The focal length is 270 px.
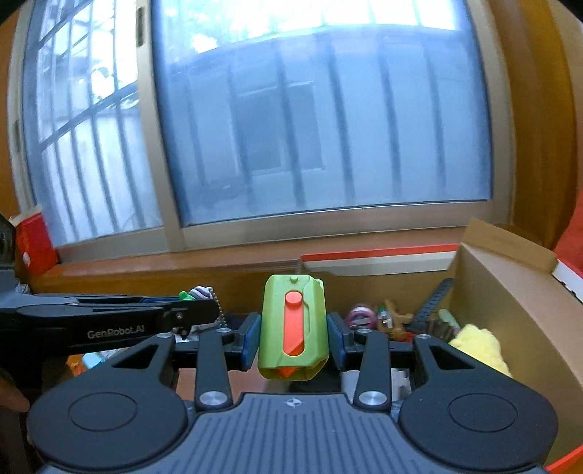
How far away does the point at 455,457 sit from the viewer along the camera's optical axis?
33mm

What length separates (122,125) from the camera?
58.3 cm

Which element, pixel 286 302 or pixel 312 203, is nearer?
pixel 286 302

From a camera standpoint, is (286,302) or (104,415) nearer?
(104,415)

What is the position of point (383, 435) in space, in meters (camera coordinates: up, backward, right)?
(-0.037, -0.044, 0.018)

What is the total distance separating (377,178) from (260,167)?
0.739 ft

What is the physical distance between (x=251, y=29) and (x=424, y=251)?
1.681 ft

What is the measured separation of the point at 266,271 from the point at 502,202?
48.8 cm

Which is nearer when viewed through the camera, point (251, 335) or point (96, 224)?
point (251, 335)

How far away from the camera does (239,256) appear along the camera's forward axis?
1.605 feet

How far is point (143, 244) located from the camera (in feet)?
1.950

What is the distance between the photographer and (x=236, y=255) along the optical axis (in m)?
0.496

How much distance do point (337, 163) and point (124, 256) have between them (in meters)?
0.564

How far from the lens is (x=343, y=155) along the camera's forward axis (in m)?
0.479

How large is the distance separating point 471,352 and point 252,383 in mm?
269

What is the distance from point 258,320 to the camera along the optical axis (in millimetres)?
128

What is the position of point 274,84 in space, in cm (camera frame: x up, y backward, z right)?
(32.0, -43.8, -3.8)

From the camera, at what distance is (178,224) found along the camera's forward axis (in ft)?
1.740

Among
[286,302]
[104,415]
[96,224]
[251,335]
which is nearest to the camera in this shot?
[104,415]

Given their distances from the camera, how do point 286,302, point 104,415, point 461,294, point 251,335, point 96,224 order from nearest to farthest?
point 104,415 → point 251,335 → point 286,302 → point 461,294 → point 96,224

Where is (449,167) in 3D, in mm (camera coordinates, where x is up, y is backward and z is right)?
(168, -449, 303)

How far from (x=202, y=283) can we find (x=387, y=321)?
0.310m

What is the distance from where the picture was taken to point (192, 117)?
47.4 centimetres
